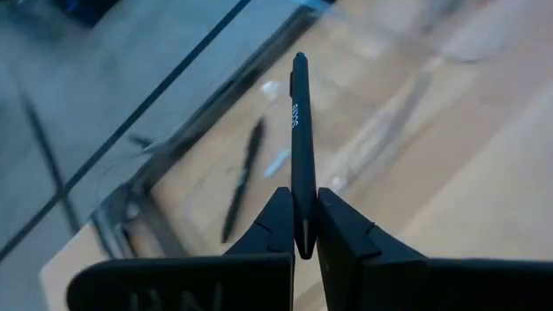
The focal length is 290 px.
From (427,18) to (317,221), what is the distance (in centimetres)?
32.7

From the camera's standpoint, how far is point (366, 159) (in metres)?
0.285

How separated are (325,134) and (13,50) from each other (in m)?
3.442

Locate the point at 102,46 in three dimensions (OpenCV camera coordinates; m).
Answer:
(-1.281, -0.806, 2.109)

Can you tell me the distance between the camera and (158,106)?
167.3 centimetres

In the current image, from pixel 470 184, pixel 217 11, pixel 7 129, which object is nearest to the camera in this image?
pixel 470 184

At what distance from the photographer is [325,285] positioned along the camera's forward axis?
0.084 m

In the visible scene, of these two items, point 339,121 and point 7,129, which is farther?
point 7,129

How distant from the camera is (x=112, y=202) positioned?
1.150 ft

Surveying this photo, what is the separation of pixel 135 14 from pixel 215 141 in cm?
222.5

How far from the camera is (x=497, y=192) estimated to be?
0.235 m

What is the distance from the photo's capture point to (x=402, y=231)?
9.87 inches

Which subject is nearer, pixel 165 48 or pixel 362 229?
pixel 362 229

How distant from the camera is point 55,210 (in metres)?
1.706

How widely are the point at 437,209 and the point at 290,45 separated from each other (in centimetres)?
26.0

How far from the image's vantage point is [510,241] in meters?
0.221

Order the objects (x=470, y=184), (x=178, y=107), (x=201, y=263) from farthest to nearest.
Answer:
(x=178, y=107) → (x=470, y=184) → (x=201, y=263)

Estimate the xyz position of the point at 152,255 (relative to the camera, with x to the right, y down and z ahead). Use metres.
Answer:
(-0.138, 0.111, 0.315)

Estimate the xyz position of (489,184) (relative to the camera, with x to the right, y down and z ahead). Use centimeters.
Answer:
(18.2, 2.5, 24.0)

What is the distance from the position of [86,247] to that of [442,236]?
0.389 m

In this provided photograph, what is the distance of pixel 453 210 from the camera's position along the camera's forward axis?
9.53 inches

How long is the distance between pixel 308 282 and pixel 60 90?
253.9cm

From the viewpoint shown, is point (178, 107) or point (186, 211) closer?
point (186, 211)
